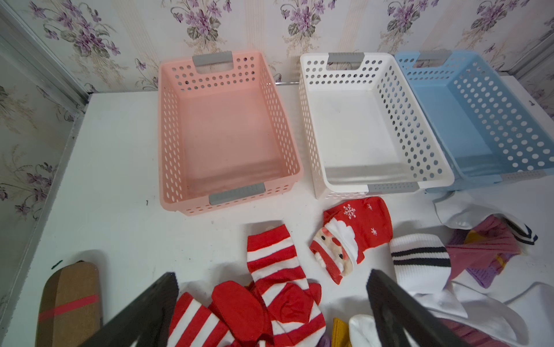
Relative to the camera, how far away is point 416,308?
0.069 metres

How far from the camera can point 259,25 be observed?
0.408 metres

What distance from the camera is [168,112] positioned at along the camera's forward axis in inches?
14.18

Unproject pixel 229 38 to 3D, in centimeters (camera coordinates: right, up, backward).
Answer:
(-9.4, 26.8, -41.9)

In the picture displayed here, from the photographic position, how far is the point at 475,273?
317 millimetres

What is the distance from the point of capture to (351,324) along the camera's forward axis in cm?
26.5

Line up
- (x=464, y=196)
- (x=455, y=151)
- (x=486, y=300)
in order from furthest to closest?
(x=455, y=151) > (x=464, y=196) > (x=486, y=300)

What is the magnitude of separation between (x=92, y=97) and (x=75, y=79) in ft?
0.171

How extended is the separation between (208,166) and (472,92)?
62.2cm

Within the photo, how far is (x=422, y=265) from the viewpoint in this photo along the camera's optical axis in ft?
0.908

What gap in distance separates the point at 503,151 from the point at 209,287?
62.6 centimetres

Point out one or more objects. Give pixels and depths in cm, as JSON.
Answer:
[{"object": "brown case", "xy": [70, 300], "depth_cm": 25.3}]

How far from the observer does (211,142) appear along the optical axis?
404 millimetres

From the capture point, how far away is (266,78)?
0.406 meters

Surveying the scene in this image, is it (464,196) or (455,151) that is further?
(455,151)

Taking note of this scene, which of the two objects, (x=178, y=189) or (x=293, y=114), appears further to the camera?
(x=293, y=114)

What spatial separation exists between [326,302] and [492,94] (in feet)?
1.759

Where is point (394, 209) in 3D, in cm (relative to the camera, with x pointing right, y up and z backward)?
(22.7, -6.7, -36.4)
